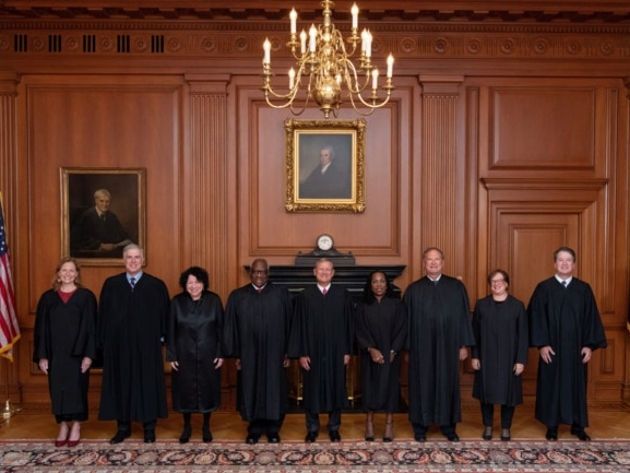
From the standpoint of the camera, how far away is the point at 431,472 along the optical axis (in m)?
5.71

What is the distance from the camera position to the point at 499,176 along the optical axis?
7985 millimetres

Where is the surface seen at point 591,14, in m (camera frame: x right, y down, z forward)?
(3.23, -2.59, 7.60)

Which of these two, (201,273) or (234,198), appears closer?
(201,273)

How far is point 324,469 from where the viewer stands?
578cm

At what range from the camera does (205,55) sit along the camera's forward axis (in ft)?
26.1

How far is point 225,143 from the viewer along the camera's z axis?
7.99 m

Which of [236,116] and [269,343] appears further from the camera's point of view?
[236,116]

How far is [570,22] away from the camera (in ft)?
25.7

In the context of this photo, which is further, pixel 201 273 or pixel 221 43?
pixel 221 43

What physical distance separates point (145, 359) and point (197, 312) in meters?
0.70

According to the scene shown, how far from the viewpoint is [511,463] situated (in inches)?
233

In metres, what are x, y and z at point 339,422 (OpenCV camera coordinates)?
(0.24, 1.87, 6.59)

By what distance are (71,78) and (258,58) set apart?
228cm

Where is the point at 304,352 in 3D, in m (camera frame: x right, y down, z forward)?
(-0.11, 1.16, 6.55)

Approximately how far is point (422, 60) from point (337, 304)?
3320 mm

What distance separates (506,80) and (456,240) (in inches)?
81.2

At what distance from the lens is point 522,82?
8.00 metres

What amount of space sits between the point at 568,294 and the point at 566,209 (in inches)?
66.2

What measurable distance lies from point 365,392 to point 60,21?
5.62m

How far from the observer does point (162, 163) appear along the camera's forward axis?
316 inches
